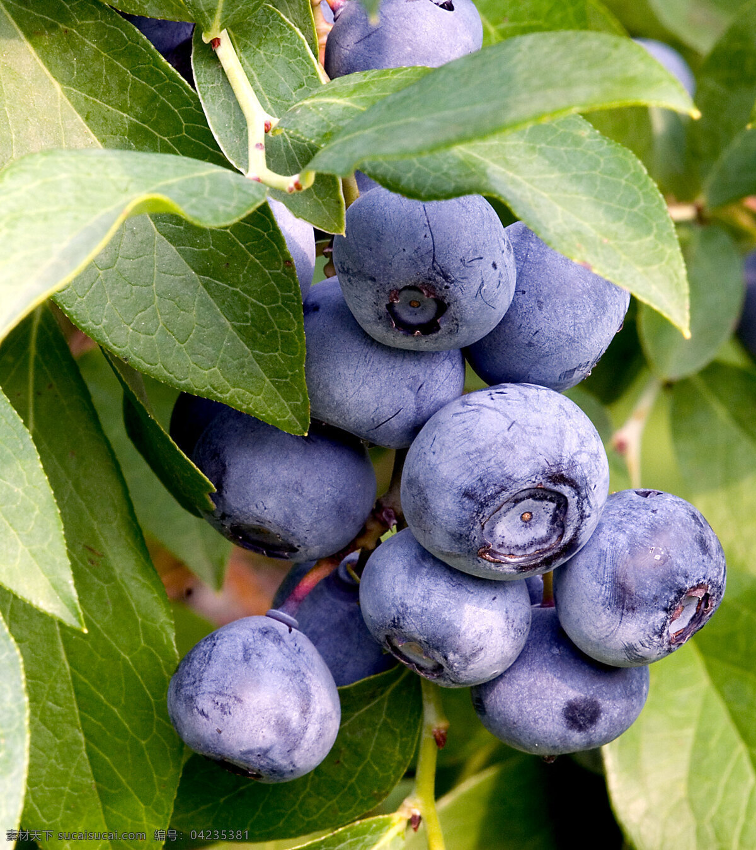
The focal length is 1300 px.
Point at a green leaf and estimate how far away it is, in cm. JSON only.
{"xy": [505, 97], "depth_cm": 8.6}
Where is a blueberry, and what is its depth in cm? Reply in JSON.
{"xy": [506, 481], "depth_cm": 10.4}
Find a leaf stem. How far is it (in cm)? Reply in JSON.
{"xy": [254, 122], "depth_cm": 10.8}
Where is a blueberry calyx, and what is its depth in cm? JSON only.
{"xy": [525, 527], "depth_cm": 10.6}
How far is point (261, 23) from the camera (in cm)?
11.5
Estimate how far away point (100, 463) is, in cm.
13.0
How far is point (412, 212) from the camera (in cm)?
10.2
